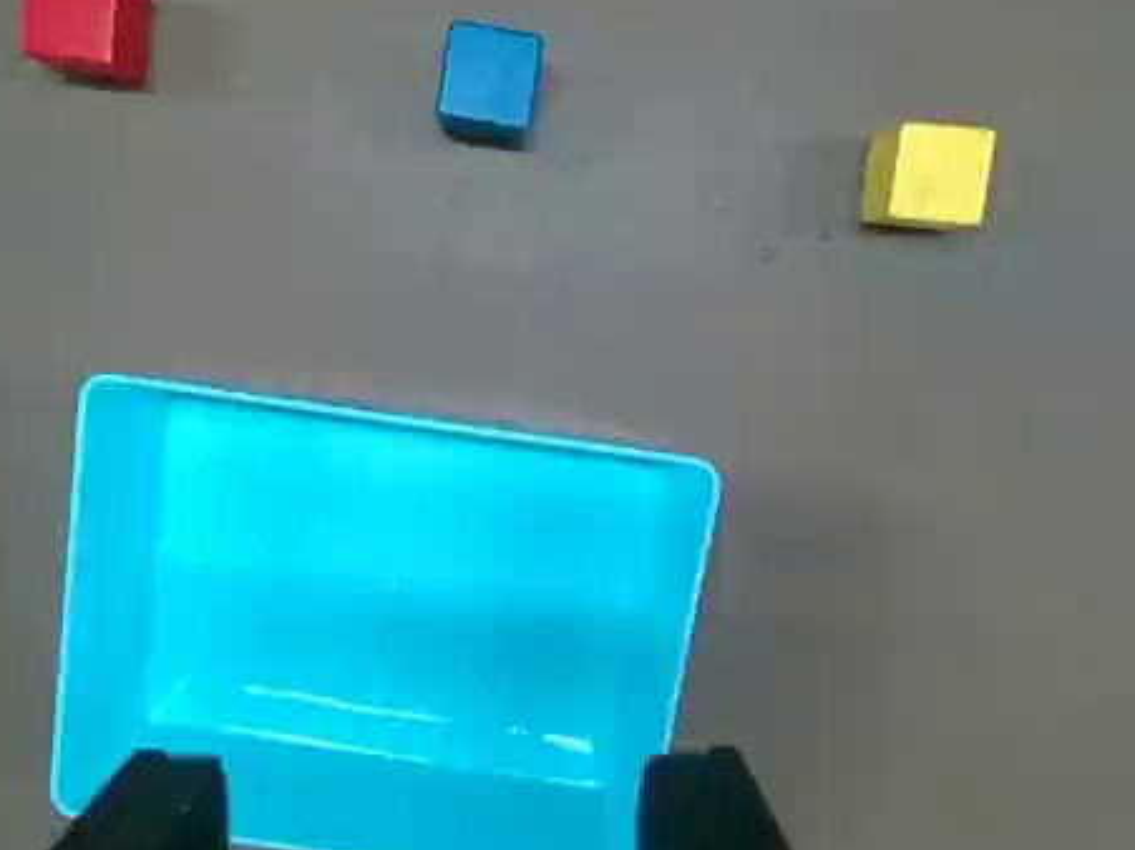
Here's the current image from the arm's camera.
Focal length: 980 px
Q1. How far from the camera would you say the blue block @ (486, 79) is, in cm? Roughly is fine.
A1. Around 50 centimeters

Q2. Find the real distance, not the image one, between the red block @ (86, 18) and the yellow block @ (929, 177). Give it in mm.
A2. Around 445 millimeters

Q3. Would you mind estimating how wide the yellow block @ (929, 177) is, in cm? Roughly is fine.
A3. Around 6 centimeters

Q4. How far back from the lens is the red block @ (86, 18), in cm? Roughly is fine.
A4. Around 50 centimeters

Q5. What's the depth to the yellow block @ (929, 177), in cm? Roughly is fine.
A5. Around 50 centimeters

